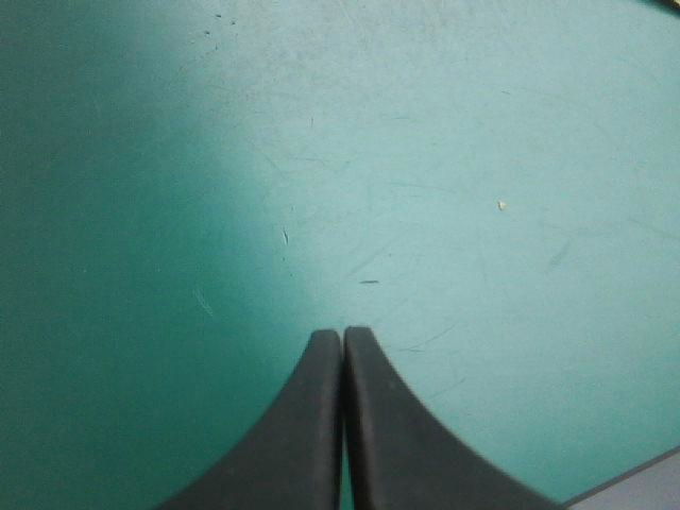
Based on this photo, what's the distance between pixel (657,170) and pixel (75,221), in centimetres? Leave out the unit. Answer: 31
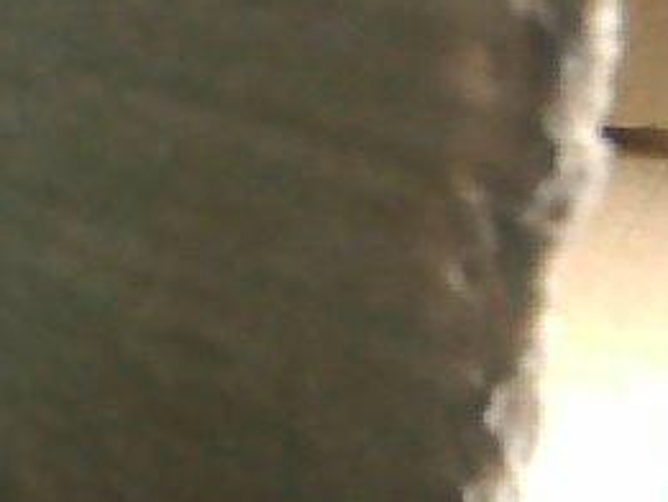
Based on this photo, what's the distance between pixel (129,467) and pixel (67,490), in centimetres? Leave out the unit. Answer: 1
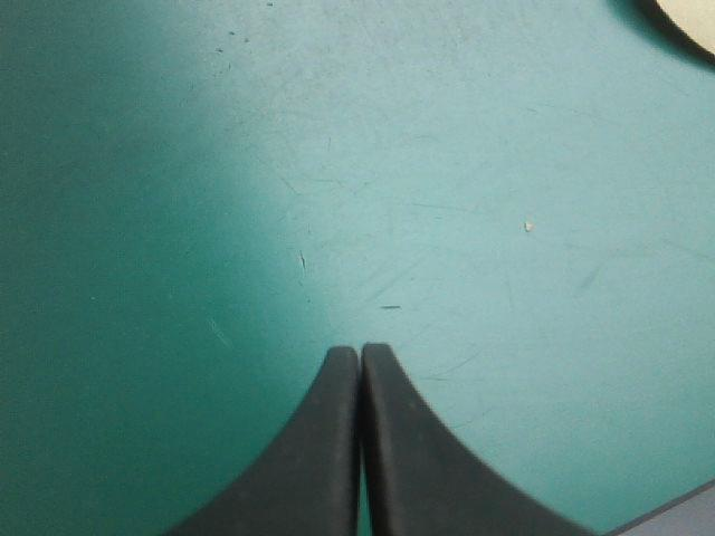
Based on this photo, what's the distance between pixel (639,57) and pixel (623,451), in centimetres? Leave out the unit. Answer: 20
